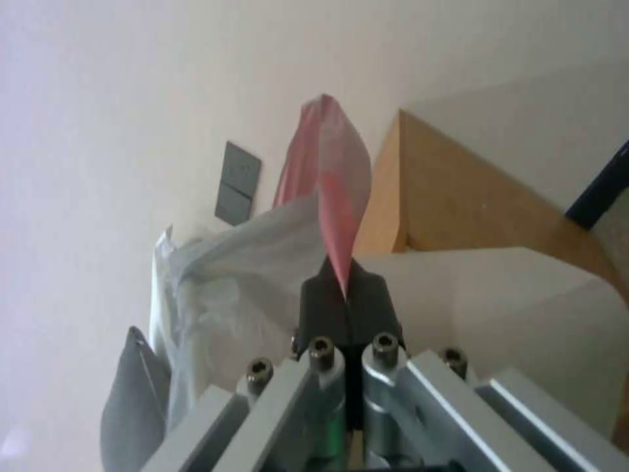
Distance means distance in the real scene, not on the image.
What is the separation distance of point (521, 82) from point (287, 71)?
1.430 feet

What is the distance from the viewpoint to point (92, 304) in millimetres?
1139

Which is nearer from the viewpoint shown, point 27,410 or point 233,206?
point 233,206

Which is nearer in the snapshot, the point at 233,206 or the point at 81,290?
the point at 233,206

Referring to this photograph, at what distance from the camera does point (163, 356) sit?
796 mm

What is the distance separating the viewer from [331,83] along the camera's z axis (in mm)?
639

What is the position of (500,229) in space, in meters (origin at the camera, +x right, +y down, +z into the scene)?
(0.279, -0.010, 0.476)

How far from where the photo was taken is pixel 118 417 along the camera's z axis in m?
0.697

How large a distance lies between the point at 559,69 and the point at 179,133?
2.566ft

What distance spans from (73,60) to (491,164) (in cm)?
94.6

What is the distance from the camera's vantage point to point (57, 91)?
2.569 feet

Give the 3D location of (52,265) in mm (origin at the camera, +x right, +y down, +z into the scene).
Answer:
(-902, 67, 1088)

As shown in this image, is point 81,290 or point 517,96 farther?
point 81,290

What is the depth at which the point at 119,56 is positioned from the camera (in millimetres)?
712

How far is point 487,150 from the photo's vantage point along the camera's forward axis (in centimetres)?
63.0

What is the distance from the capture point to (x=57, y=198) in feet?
3.091

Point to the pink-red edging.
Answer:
(327, 177)

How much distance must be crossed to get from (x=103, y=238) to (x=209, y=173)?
44.9 centimetres
